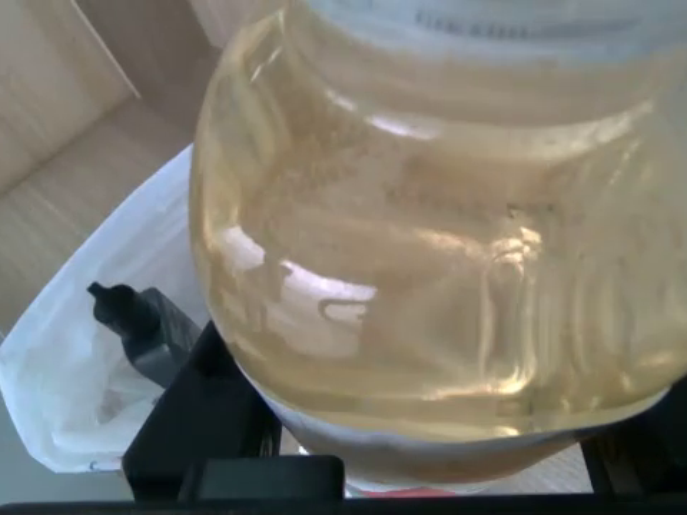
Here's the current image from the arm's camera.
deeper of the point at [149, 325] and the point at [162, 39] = The point at [162, 39].
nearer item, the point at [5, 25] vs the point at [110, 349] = The point at [110, 349].
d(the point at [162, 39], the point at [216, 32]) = 77 millimetres.
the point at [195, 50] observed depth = 725 millimetres.
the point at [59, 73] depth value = 634 millimetres.
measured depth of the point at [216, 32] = 700 millimetres.
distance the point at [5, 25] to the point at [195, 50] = 233 millimetres.
